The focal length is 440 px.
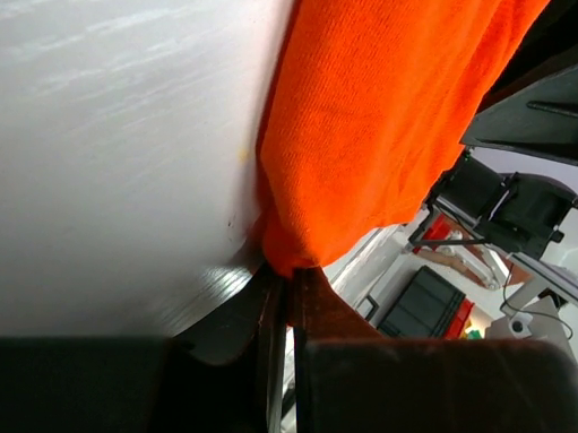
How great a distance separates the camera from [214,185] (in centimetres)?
8.1

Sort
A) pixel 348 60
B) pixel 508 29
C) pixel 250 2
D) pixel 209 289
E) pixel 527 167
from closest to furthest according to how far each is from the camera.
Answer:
pixel 250 2 → pixel 348 60 → pixel 209 289 → pixel 508 29 → pixel 527 167

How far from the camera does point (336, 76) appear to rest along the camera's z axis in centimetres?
7.8

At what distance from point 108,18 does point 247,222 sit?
69mm

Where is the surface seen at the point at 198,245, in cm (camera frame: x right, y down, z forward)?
(-1.9, 0.6, 9.2)

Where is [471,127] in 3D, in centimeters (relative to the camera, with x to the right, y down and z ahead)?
(8.5, -4.2, 20.1)

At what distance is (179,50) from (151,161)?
0.053 ft

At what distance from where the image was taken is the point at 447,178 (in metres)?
0.525

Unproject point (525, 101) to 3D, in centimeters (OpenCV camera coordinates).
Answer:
(11.0, -5.4, 19.9)

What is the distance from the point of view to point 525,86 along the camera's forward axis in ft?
0.629

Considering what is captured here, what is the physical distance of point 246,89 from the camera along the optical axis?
6.8 cm

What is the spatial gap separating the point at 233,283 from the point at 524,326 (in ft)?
3.335

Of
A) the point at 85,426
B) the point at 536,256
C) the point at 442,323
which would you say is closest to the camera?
the point at 85,426

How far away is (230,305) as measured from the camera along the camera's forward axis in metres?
0.097

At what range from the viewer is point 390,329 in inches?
105.46

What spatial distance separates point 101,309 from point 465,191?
0.509m

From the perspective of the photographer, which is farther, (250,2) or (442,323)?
(442,323)

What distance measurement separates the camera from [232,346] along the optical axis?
0.239 feet

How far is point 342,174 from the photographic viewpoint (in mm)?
103

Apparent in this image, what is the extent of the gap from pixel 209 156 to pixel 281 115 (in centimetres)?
1.6

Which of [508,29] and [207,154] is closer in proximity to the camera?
[207,154]

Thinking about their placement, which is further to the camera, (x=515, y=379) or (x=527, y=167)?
(x=527, y=167)

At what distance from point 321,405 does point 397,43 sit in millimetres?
69
